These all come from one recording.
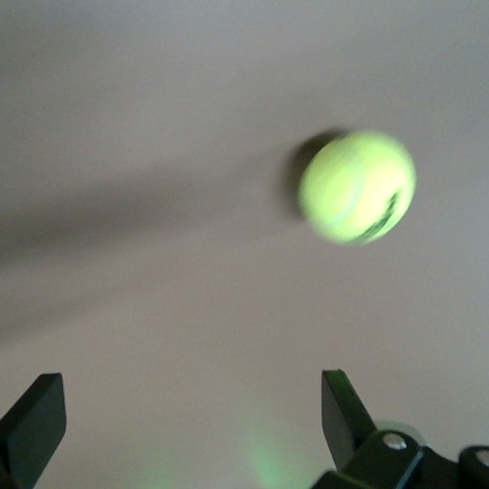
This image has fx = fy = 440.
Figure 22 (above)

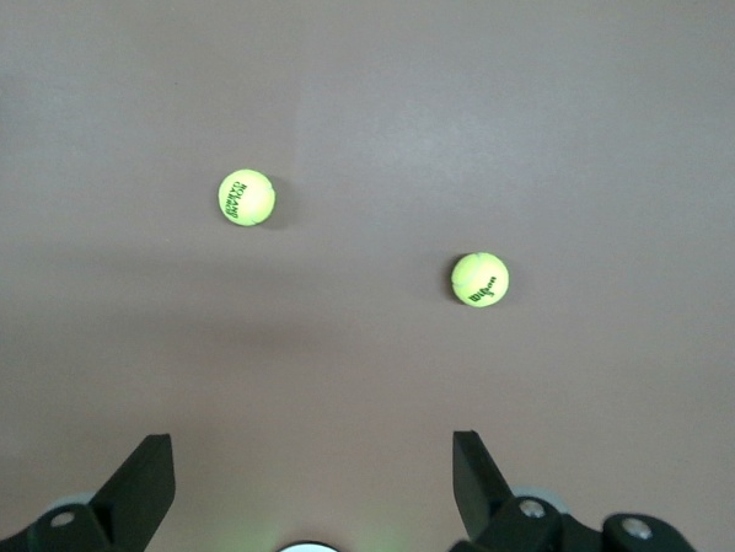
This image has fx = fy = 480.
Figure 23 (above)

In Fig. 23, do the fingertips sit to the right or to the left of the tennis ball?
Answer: right
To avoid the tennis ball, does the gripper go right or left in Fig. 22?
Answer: left
